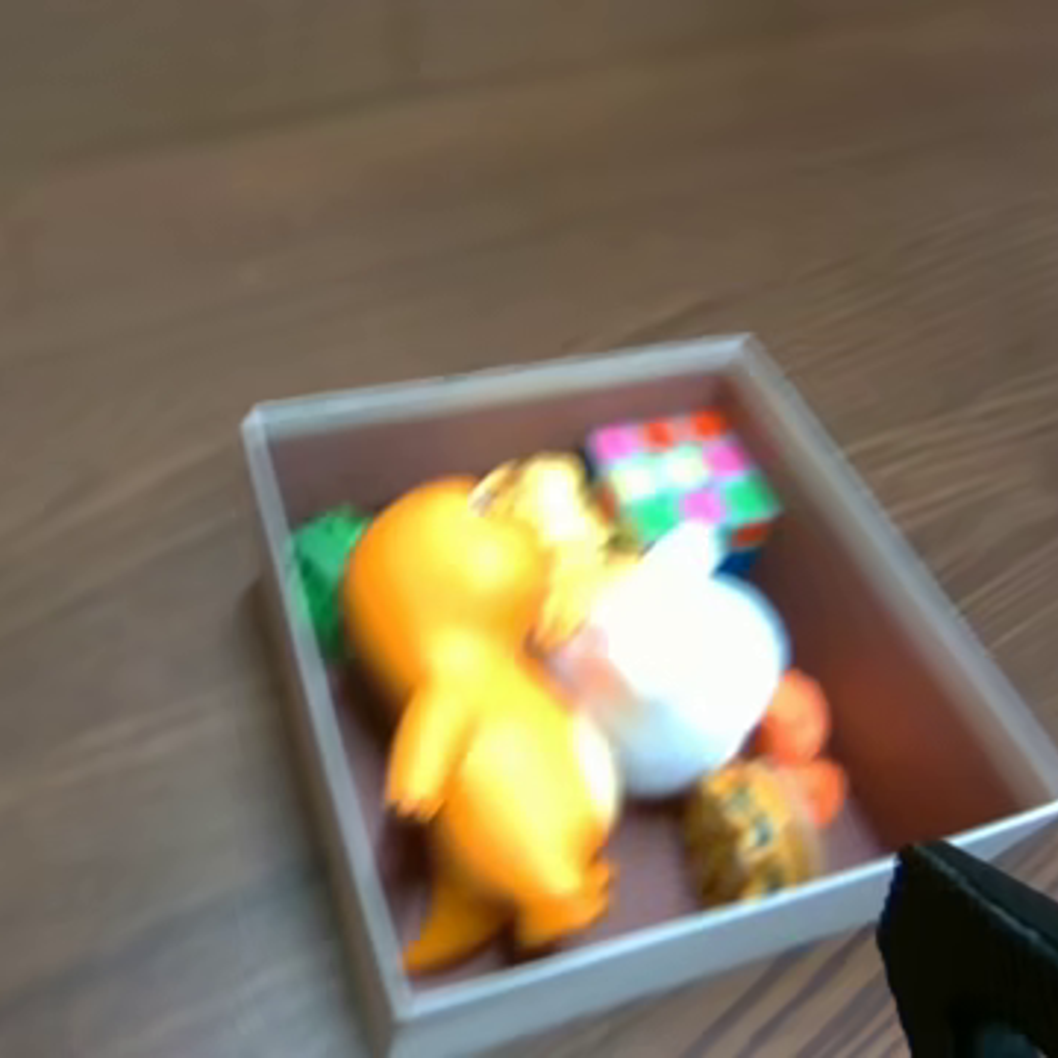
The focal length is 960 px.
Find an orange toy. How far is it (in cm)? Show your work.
Pixel: (501, 768)
Edges: (441, 480), (524, 943)
Size in pixels = √((524 - 441)² + (943 - 480)²) = 470 px
Real size ≈ 13.7 cm
Depth = focal length · real size / size in pixels = 960 · 13.7 / 470 = 28.0 cm
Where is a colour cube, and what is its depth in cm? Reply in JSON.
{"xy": [677, 474], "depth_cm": 36.2}
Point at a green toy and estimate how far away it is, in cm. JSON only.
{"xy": [324, 539], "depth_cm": 34.0}
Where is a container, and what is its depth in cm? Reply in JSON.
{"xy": [953, 762], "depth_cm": 29.2}
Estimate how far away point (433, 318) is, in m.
0.494
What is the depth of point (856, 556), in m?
0.321
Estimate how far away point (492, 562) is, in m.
0.288
